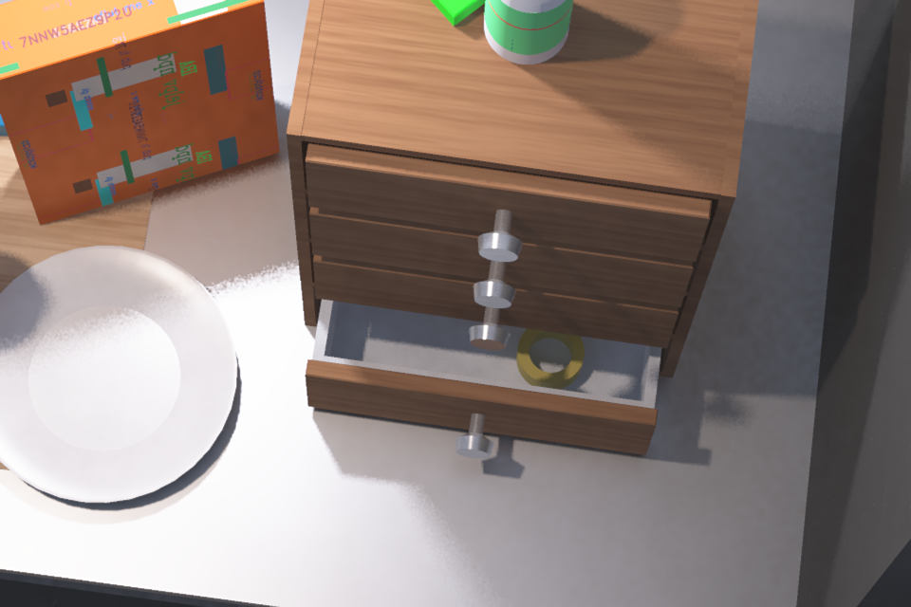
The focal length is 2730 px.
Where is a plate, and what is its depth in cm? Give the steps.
Pixel: (110, 374)
Endpoints: (118, 246), (118, 500)
Apparent size = 500 - 246 = 254 px
True size ≈ 19.0 cm
Distance from the camera = focal length · true size / apparent size = 2730 · 19.0 / 254 = 204.2 cm
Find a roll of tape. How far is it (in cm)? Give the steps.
Pixel: (541, 376)
Endpoints: (516, 355), (582, 364)
Apparent size = √((582 - 516)² + (364 - 355)²) = 67 px
True size ≈ 4.8 cm
Distance from the camera = focal length · true size / apparent size = 2730 · 4.8 / 67 = 195.6 cm
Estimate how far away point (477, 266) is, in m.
1.78
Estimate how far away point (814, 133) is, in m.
2.05
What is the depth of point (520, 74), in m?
1.65
